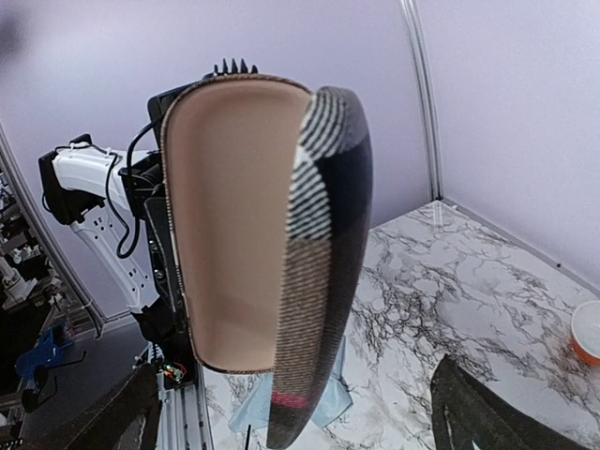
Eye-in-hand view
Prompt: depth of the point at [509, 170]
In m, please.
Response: ~0.601m

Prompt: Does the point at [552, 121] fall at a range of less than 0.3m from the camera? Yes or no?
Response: no

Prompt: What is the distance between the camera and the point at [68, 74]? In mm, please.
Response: ~524mm

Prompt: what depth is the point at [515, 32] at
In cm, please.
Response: ~43.7cm

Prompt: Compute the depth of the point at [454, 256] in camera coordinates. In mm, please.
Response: ~640mm

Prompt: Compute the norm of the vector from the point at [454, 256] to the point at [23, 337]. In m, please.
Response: ~1.385m

